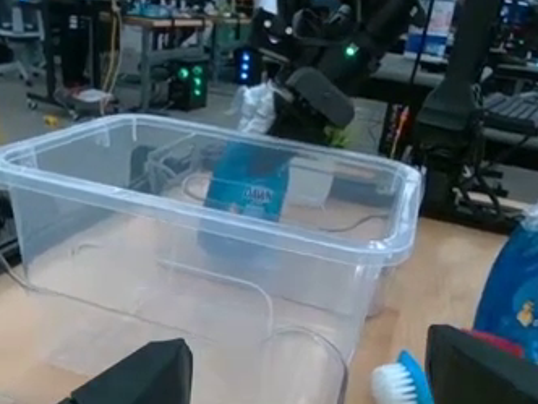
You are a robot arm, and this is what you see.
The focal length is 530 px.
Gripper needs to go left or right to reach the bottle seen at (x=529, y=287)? right
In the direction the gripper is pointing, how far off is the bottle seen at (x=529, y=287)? 284 millimetres
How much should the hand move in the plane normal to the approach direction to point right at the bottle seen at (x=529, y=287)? right: 205 millimetres / down: 111 millimetres
